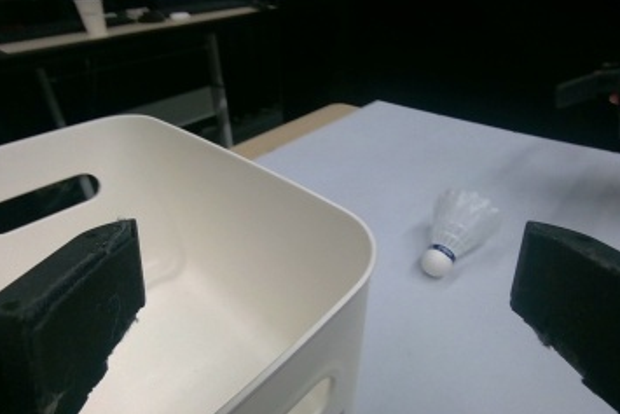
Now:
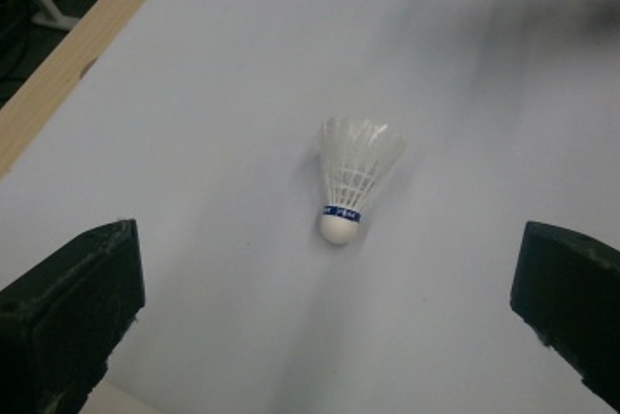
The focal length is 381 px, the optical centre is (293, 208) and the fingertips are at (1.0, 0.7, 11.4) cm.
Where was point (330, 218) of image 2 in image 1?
[433, 252]
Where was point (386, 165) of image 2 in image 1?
[484, 233]
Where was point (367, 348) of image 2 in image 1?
[443, 349]
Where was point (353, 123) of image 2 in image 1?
[465, 192]
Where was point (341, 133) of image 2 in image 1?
[454, 198]
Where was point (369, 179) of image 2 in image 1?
[468, 233]
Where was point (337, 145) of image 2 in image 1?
[449, 206]
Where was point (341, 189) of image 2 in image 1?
[445, 235]
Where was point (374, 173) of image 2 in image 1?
[473, 232]
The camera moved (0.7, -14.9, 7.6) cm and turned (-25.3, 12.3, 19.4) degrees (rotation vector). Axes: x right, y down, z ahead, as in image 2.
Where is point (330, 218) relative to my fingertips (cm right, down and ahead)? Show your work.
In image 1: (433, 252)
Lens distortion: small
With the camera's turn undone = (433, 252) rotated by (25.3, -12.3, -19.4) degrees = (330, 47)
Disparity in y = 47 - 218 = -171 px
Pixels from centre = 47 - 208 = -161 px
Depth = (focal length * move down - pixels from centre * move ahead) / disparity = (381 * (-14.9) - (-161) * 7.6) / (-171) = (-5676.9 - (-1223.6)) / (-171) = -4453.3 / (-171) = 26.0 cm
Right of the camera = (x - centre x) * depth / focal length = (330 - 293) * 26.0 / 381 = 2.5 cm
Down from the camera = (y - centre y) * depth / focal length = (218 - 208) * 26.0 / 381 = 0.7 cm
From the fingertips = (right, down, depth) - fingertips = (2.5, 0.7, 26.0) - (1.0, 0.7, 11.4) = (1.5, 0.0, 14.6) cm
Between the fingers? no
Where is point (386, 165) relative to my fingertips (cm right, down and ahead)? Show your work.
In image 1: (484, 233)
Lens distortion: small
With the camera's turn undone = (484, 233) rotated by (25.3, -12.3, -19.4) degrees = (373, 10)
Disparity in y = 10 - 165 = -155 px
Pixels from centre = 10 - 208 = -198 px
Depth = (focal length * move down - pixels from centre * move ahead) / disparity = (381 * (-14.9) - (-198) * 7.6) / (-155) = (-5676.9 - (-1504.8)) / (-155) = -4172.1 / (-155) = 26.9 cm
Right of the camera = (x - centre x) * depth / focal length = (386 - 293) * 26.9 / 381 = 6.6 cm
Down from the camera = (y - centre y) * depth / focal length = (165 - 208) * 26.9 / 381 = -3.0 cm
From the fingertips = (right, down, depth) - fingertips = (6.6, -3.0, 26.9) - (1.0, 0.7, 11.4) = (5.6, -3.7, 15.5) cm
Between the fingers? no
